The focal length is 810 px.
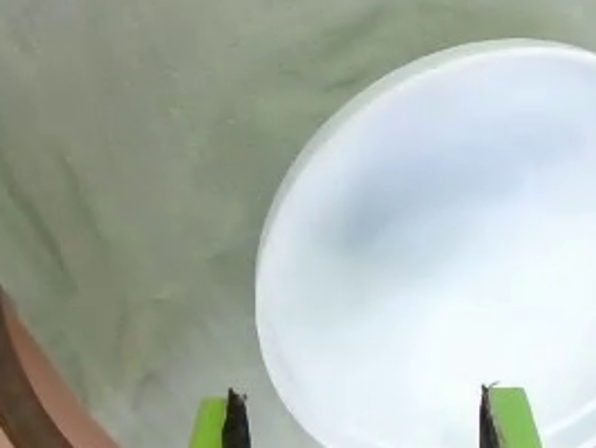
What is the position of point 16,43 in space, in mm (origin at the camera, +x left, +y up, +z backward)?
(72, 45, -196)

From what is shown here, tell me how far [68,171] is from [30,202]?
0.044ft

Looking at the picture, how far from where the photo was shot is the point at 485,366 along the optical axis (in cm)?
21.5

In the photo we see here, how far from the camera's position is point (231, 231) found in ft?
0.735

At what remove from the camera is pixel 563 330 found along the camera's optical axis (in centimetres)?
21.1

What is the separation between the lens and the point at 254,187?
0.219m

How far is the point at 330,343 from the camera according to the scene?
0.198 meters

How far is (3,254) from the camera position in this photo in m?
0.204

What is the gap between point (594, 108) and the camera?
18.1cm

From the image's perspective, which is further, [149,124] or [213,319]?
[213,319]

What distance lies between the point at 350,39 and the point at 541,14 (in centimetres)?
5.2

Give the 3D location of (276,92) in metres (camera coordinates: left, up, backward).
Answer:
(0.006, 0.034, -0.209)

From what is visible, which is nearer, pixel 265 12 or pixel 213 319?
pixel 265 12

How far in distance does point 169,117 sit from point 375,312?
7.3cm

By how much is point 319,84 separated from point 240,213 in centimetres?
4.2

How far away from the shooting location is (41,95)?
0.203 m

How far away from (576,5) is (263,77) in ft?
0.285

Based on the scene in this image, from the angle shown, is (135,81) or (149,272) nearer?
(135,81)

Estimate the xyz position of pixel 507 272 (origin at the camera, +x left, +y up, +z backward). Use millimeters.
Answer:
(-54, -13, -207)

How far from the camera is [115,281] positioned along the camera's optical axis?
0.743ft

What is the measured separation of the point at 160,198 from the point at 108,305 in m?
0.037
